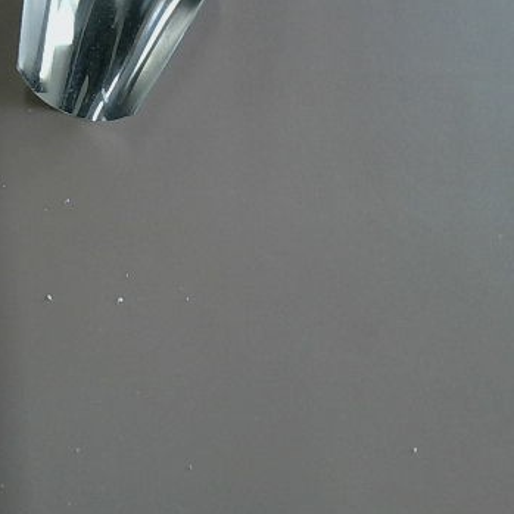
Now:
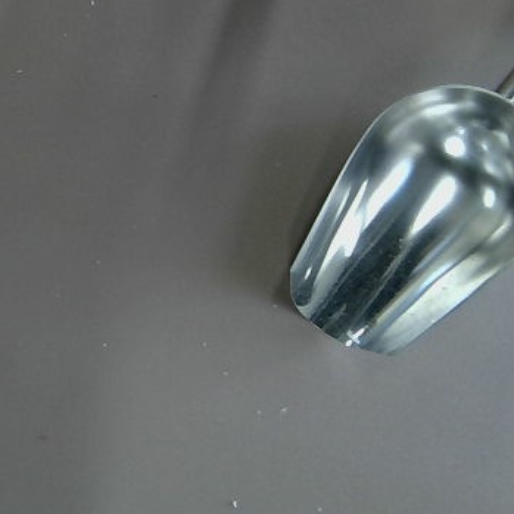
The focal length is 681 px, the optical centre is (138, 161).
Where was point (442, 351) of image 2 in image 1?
[198, 97]
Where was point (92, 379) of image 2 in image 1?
out of view
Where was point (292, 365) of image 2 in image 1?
[64, 158]
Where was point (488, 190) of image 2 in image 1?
out of view
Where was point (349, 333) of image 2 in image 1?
[98, 107]
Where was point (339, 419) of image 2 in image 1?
[122, 190]
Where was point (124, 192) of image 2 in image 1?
out of view
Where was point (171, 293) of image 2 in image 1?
out of view
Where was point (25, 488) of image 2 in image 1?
out of view
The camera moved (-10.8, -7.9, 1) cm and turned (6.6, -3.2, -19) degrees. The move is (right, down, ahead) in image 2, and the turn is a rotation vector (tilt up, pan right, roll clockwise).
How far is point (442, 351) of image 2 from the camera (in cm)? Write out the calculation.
Match in image 1: (198, 97)
Lens distortion: small
Without the rotation = (198, 97) rotated by (-6.6, 3.2, 19) degrees = (240, 203)
Shift in x = 240 - 442 = -202 px
Pixels from centre = 240 - 138 = 102 px
Depth = (focal length * move right - pixels from centre * move ahead) / shift = (681 * (-10.8) - 102 * 1) / (-202) = (-7354.8 - 102) / (-202) = -7456.8 / (-202) = 36.9 cm
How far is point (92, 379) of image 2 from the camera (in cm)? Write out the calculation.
Match in image 1: out of view, so can't triangulate
Depth ≈ 36.5 cm
